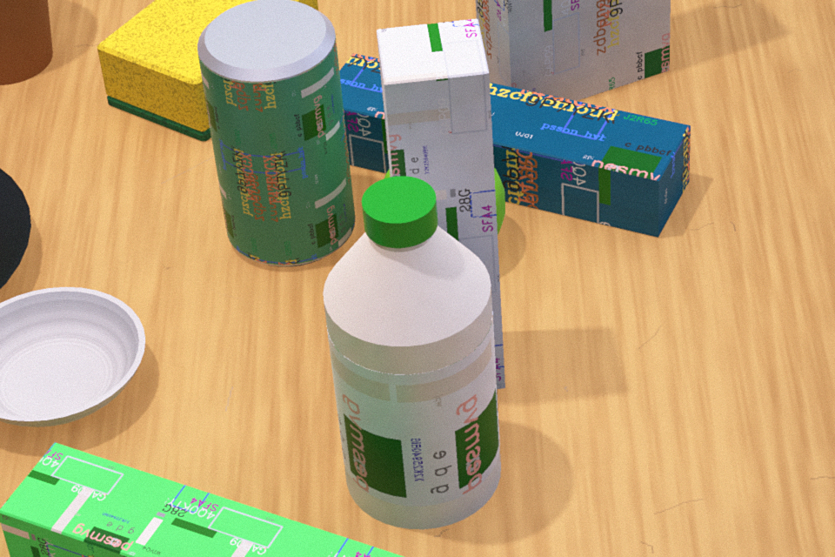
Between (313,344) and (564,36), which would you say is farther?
(564,36)

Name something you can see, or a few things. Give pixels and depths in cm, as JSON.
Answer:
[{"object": "can", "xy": [278, 130], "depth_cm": 100.9}]

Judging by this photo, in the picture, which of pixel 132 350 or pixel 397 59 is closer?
pixel 397 59

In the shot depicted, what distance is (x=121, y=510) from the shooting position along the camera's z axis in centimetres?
90.4

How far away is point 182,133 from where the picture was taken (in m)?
1.16

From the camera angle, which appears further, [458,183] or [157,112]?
[157,112]

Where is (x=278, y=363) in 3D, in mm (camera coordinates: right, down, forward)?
(-66, 41, 1017)

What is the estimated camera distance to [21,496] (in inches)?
35.98

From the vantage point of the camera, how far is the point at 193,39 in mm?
1154

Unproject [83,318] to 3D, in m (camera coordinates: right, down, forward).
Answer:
(-0.162, 0.020, 1.033)

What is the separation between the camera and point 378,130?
3.616ft

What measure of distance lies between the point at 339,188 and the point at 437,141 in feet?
0.54

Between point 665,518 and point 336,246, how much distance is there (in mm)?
238

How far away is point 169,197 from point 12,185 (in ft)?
0.27

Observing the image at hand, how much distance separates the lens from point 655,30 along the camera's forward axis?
1.15 metres

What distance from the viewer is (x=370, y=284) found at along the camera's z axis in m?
0.86

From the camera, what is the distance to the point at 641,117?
42.56 inches

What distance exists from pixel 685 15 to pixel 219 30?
1.041ft
